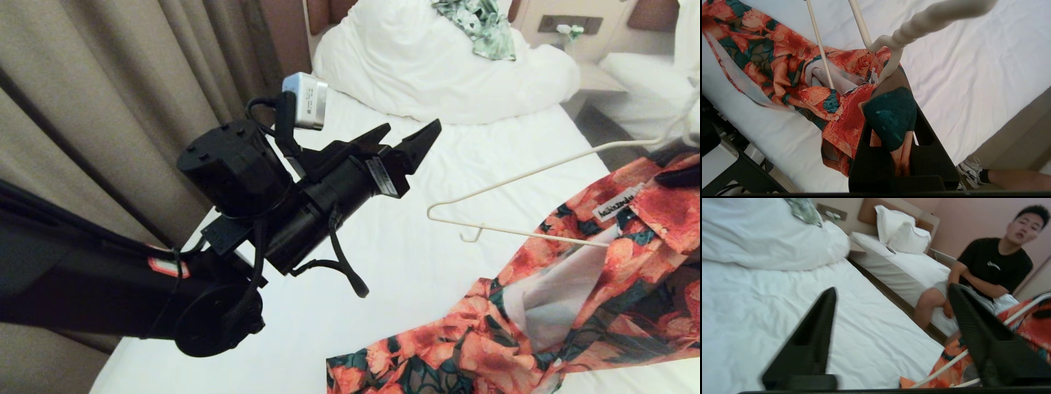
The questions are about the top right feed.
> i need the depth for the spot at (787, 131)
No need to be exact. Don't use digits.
forty-four centimetres
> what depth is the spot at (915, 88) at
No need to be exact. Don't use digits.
fifty-one centimetres
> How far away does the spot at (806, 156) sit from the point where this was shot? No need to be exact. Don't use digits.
forty-six centimetres
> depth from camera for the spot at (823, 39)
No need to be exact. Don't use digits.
forty-five centimetres
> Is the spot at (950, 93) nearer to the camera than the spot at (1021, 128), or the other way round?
the spot at (950, 93)
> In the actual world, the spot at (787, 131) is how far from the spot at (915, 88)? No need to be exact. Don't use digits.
thirty-six centimetres
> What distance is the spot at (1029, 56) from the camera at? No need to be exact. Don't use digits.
sixty centimetres
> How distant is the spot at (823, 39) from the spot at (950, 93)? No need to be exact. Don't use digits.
forty centimetres
